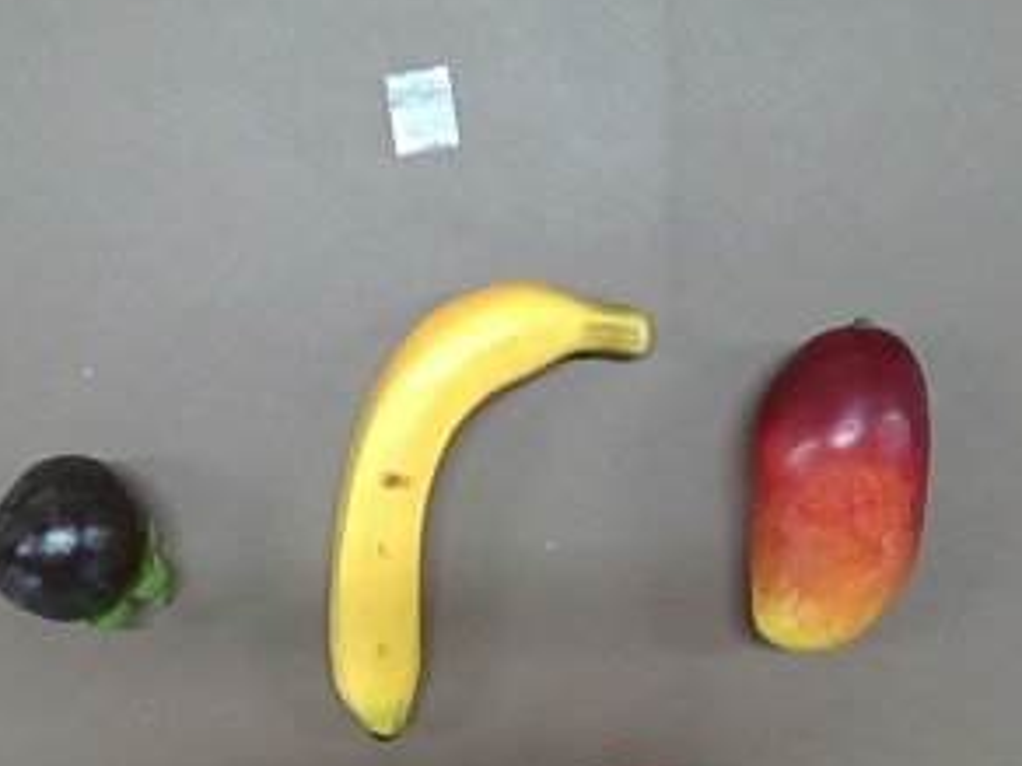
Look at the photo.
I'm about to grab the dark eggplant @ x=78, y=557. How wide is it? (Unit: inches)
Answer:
Approx. 2.4 in
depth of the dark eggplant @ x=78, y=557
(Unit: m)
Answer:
Approx. 0.493 m
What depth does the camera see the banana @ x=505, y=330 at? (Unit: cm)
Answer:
Approx. 49.3 cm
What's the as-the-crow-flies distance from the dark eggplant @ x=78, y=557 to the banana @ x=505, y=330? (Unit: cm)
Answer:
Approx. 17.6 cm
